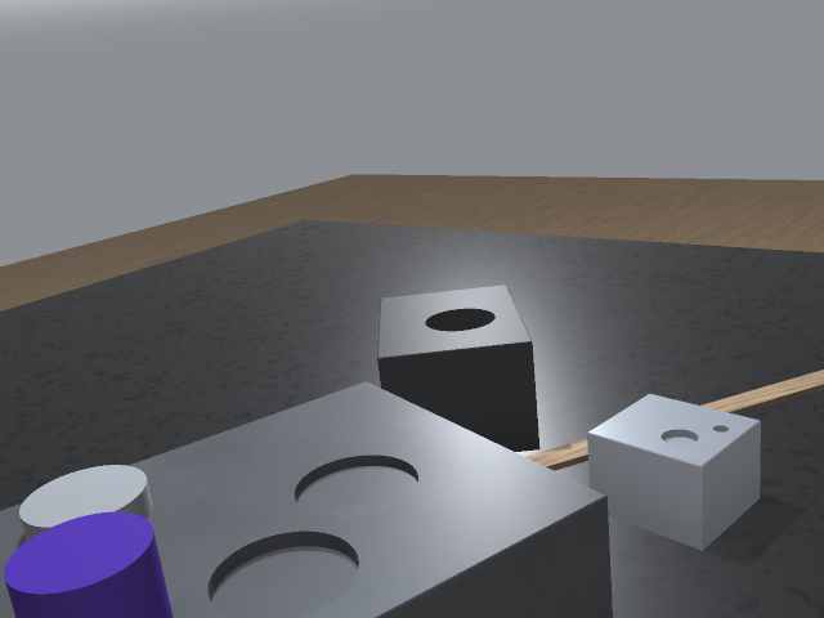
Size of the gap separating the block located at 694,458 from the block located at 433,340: 62 millimeters
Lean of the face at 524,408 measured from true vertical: 0°
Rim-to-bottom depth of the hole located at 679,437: 4 millimeters
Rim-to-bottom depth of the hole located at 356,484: 5 millimeters
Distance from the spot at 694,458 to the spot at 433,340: 172 millimeters
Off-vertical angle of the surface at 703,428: 90°
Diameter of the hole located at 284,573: 52 millimeters
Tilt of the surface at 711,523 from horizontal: 90°
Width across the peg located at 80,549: 40 millimeters
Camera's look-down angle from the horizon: 17°
